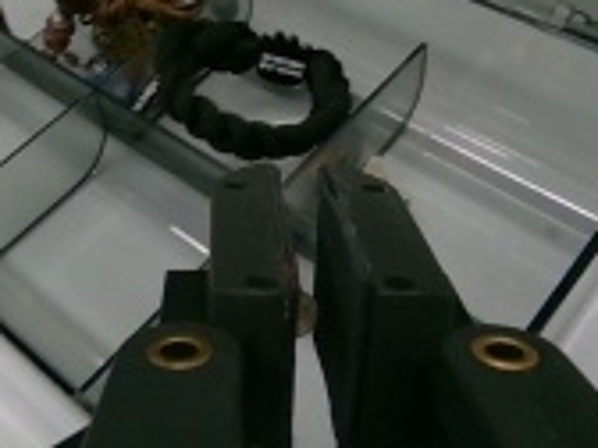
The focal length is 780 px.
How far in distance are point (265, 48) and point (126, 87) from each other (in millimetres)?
39

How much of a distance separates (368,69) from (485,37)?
0.117 ft

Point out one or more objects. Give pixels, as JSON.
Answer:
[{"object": "black coiled hair tie", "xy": [265, 90]}]

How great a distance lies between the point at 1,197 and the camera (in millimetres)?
183

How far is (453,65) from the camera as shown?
220mm

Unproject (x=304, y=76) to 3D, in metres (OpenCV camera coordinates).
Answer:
(0.001, -0.040, 0.210)

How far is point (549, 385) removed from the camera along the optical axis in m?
0.068

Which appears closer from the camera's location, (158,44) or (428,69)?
(158,44)

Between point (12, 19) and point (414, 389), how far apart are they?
0.649ft

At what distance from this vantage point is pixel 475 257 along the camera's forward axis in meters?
0.185

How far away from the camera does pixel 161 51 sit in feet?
0.614

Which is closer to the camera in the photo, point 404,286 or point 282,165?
point 404,286

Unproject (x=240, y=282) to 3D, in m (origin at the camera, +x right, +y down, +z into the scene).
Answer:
(-0.006, 0.006, 0.077)

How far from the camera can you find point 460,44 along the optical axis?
22.5 cm

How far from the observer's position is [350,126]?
0.594ft

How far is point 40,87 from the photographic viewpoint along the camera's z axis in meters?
0.214

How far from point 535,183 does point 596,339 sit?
42 mm

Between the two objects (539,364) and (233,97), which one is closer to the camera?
(539,364)
